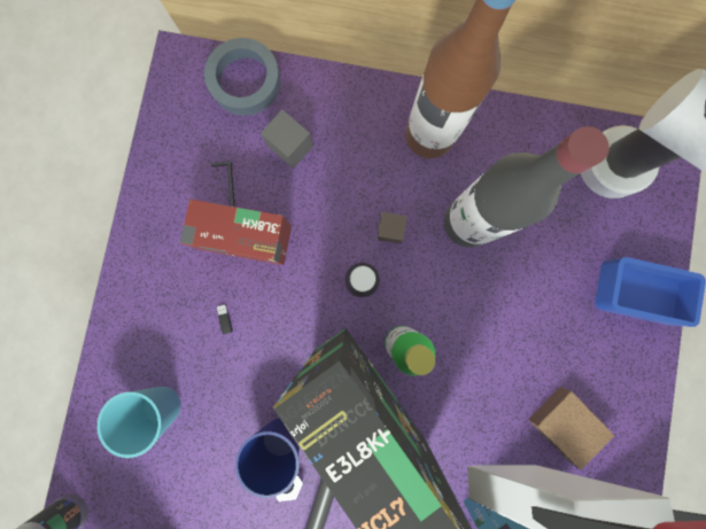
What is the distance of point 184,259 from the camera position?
589mm

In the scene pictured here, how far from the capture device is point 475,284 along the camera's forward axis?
0.588 metres

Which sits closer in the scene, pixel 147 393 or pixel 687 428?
pixel 147 393

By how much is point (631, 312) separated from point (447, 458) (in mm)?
324

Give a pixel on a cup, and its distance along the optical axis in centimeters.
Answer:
(269,460), 54.4 centimeters

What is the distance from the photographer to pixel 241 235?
1.680ft

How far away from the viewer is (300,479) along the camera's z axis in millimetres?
548

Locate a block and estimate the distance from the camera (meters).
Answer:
[287,139], 0.553 meters

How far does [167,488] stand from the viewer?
22.16 inches

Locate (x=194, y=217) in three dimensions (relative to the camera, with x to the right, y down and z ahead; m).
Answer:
(-0.205, -0.061, 0.514)

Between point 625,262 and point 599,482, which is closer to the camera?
point 599,482

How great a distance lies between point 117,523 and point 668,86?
103.0 centimetres

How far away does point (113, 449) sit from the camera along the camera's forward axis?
1.596ft

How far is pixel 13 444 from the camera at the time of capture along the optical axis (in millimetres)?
1195

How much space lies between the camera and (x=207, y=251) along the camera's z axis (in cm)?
59.0

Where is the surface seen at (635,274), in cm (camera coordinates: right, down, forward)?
(41.3, 1.5, 58.7)

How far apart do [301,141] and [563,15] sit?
37.3 cm

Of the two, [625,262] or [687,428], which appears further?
[687,428]

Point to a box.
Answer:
(369, 448)

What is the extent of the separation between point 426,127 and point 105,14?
137.3 cm
